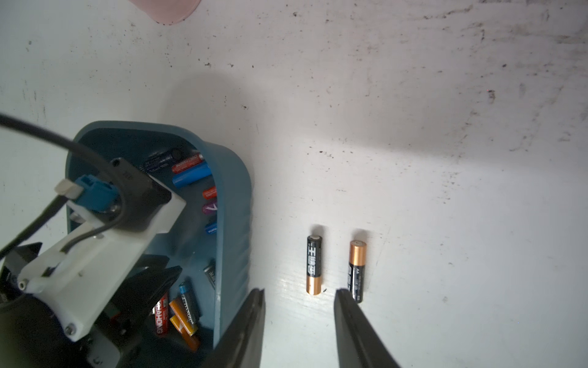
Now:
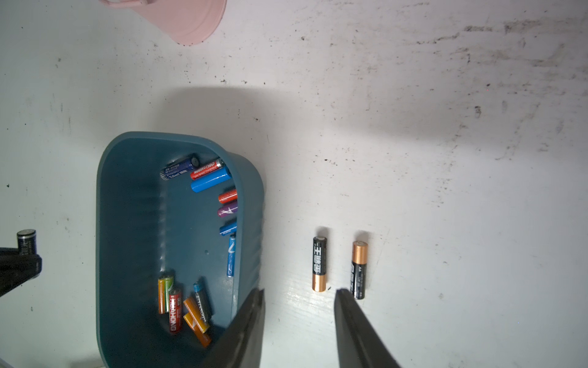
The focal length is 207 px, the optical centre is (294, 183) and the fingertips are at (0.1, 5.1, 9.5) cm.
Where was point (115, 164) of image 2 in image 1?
[86, 156]
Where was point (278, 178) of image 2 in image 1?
[269, 172]
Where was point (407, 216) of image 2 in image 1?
[410, 213]
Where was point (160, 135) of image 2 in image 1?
[133, 125]
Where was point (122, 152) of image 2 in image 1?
[93, 143]
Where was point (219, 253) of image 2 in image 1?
[206, 253]
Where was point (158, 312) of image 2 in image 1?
[143, 315]
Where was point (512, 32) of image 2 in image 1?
[535, 3]
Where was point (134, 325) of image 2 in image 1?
[117, 329]
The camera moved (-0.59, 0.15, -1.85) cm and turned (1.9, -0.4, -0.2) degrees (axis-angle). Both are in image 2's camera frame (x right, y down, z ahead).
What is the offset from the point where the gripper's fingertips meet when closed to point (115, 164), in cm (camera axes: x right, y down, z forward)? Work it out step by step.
In image 1: (86, 156)
Lens distortion: small
Corrected for the turn = (86, 156) rotated by (-1.9, 0.4, 0.2) degrees = (90, 162)
Shift in x = 90 - 115 = -25 px
Pixels from centre = 90 - 294 = -204 px
Depth = (focal length × move right - pixels from centre × move ahead) / shift = (207 × (-0.59) - (-204) × (-1.85)) / (-25) = (-122.13 - 377.4) / (-25) = -499.53 / (-25) = 20.0 cm
Right of the camera = (x - centre x) × depth / focal length = (115 - 294) × 20.0 / 207 = -17.3 cm
Down from the camera = (y - centre y) × depth / focal length = (164 - 183) × 20.0 / 207 = -1.8 cm
Offset = (right, down, depth) - fingertips = (-17.3, -1.8, 20.0) - (0.1, 5.1, 9.5) = (-17.4, -6.9, 10.5) cm
Between the fingers? no
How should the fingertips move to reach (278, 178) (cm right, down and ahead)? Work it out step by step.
In image 1: (269, 172)
Lens distortion: small
Corrected for the turn = (269, 172) rotated by (-1.9, 0.4, 0.2) degrees = (271, 179)
Shift in x = 271 - 278 = -7 px, too small to triangulate
Depth ≈ 21.7 cm
Right of the camera = (x - centre x) × depth / focal length = (278 - 294) × 21.7 / 207 = -1.7 cm
Down from the camera = (y - centre y) × depth / focal length = (178 - 183) × 21.7 / 207 = -0.5 cm
Offset = (right, down, depth) - fingertips = (-1.7, -0.5, 21.7) - (0.1, 5.1, 9.5) = (-1.8, -5.6, 12.2) cm
Between the fingers? no
